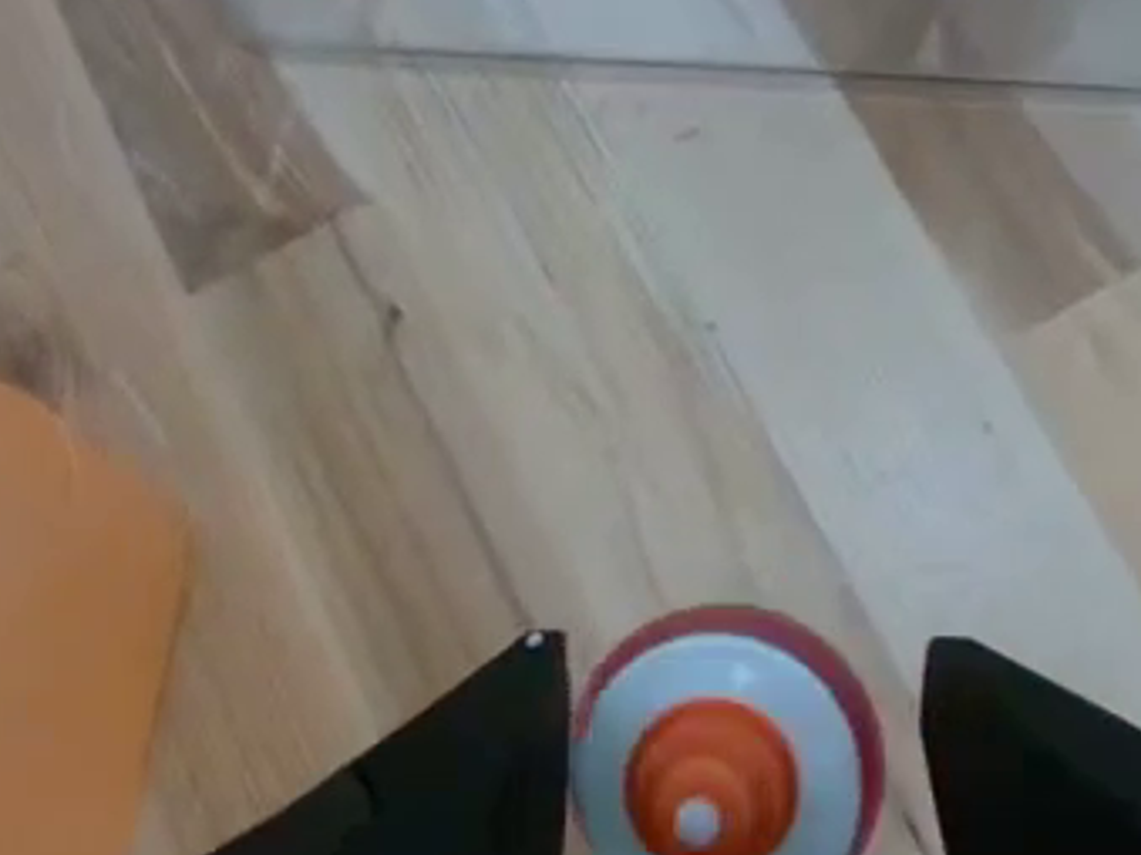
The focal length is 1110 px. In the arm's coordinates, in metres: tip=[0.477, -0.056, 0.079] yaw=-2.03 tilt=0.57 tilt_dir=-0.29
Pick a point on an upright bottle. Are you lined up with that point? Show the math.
Upright bottle: at (718, 765)
Going straight down, the gripper lands at: (757, 679)
Gap right in the image: about -0.003 m
Gap up in the image: about -0.007 m
Image right, in the arm's axes = (cos(yaw), sin(yaw)) = (cos(-2.03), sin(-2.03)) = (-0.443, -0.896)
Image up, in the arm's axes = (-sin(yaw), cos(yaw)) = (0.896, -0.443)
Move = gap right * image right + gap up * image up = -0.003 * (-0.443, -0.896) + (-0.007) * (0.896, -0.443) = (-0.005, 0.006) m
Goal = tip + move = (0.477, -0.056) + (-0.005, 0.006) = (0.472, -0.050) m
Length of the move = sqrt((-0.005)^2 + 0.006^2) = 0.008 m
Lined up (within 0.02 m)? 0.008 < 0.02, so yes
